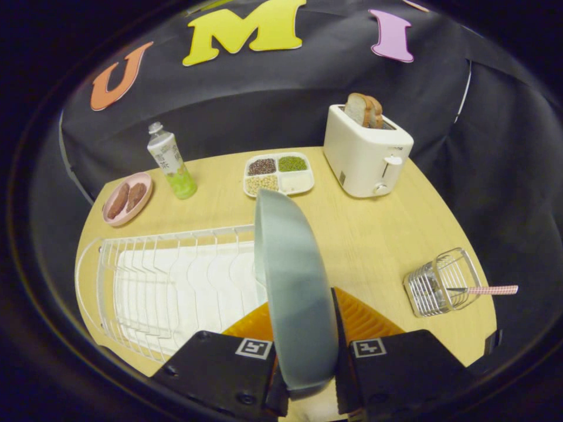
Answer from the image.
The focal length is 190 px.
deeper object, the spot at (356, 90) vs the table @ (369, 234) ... The spot at (356, 90).
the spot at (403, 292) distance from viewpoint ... 24.9 cm.
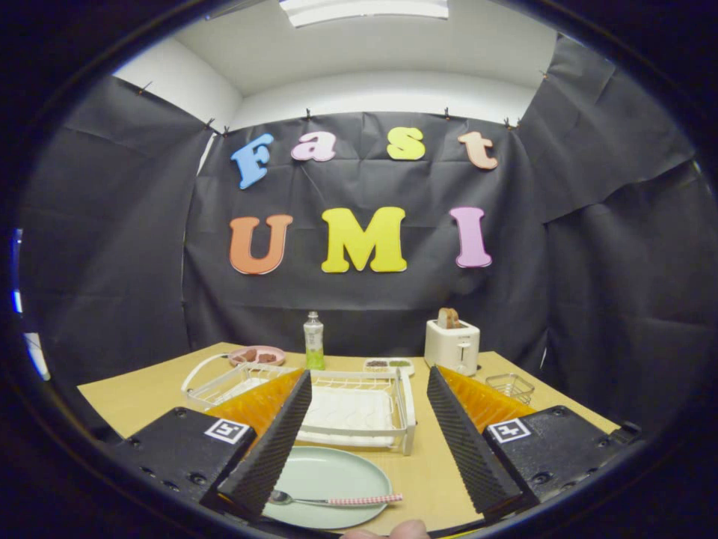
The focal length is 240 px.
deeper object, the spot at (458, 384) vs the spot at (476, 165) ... The spot at (476, 165).
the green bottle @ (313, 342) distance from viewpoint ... 70.8 cm.
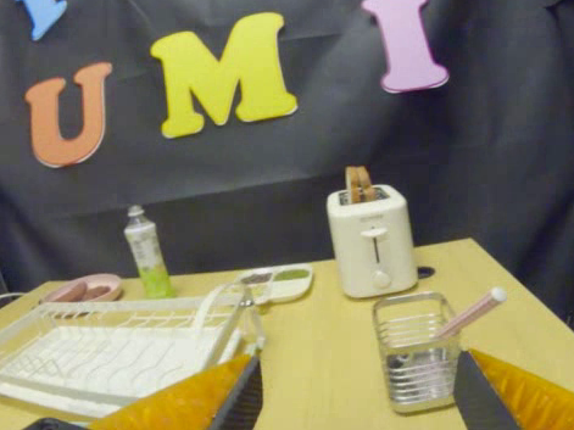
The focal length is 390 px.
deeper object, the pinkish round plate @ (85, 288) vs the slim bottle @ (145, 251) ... The pinkish round plate.
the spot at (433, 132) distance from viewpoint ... 83.2 cm.
